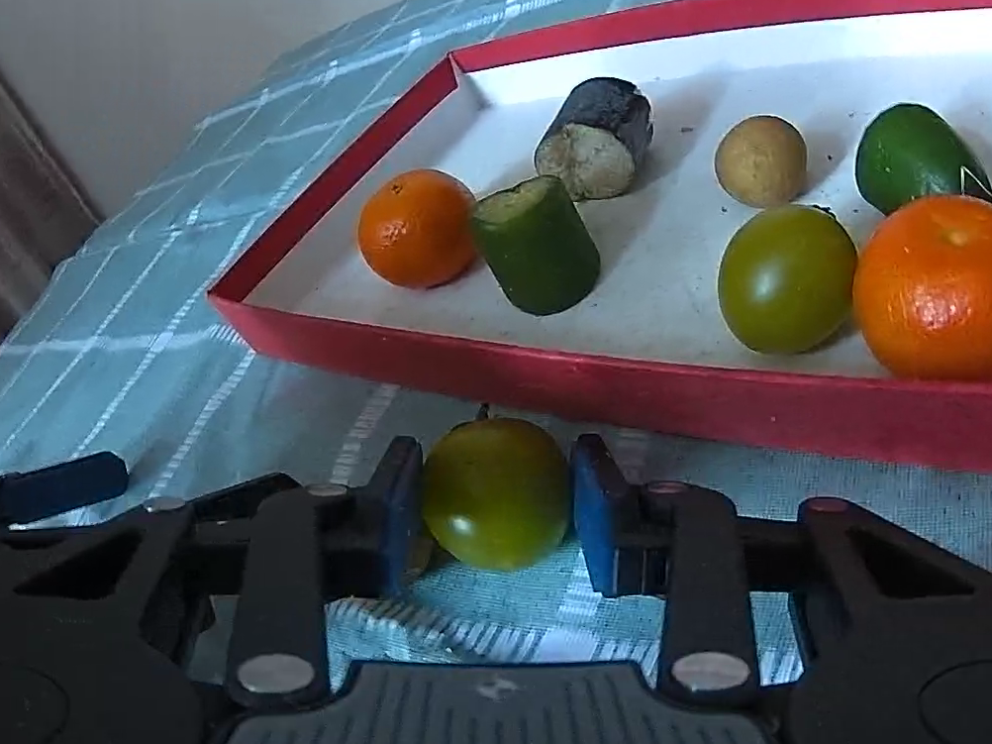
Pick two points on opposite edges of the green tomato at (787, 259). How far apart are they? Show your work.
Physical span ~ 3.5 cm
Endpoints: (776, 354), (795, 204)
Apparent span = sqrt((795 - 776)**2 + (354 - 204)**2) = 151 px
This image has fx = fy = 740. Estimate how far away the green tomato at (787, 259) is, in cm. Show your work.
Distance from the camera = focal length * physical span / apparent span = 740 * 3.5 / 151 = 17.2 cm
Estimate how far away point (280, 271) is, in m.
0.301
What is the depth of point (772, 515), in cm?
14.4
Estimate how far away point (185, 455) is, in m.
0.263
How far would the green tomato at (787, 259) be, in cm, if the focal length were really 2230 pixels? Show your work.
Distance from the camera = focal length * physical span / apparent span = 2230 * 3.5 / 151 = 51.7 cm
